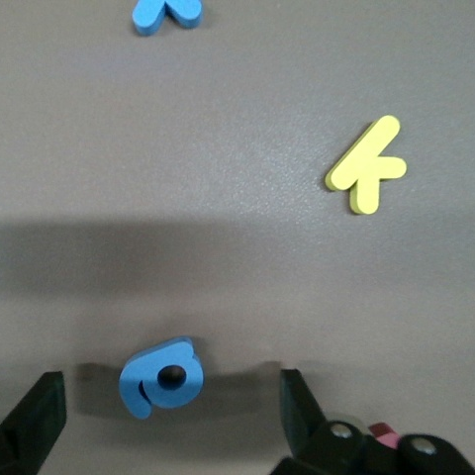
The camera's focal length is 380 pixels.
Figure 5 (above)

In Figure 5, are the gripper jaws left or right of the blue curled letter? right
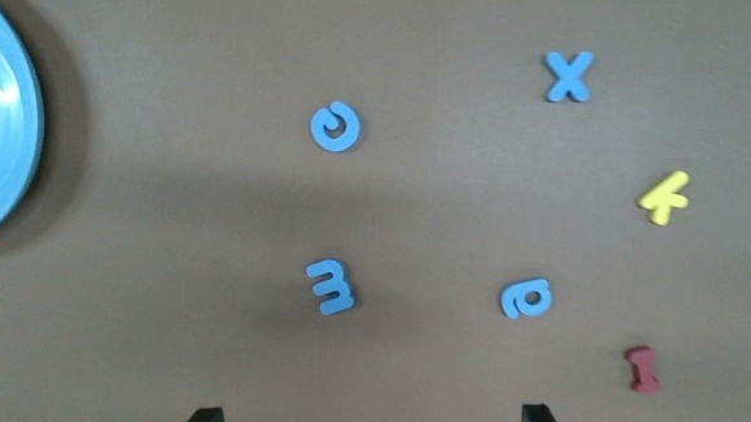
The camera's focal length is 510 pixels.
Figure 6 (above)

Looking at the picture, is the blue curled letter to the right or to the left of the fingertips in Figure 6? right
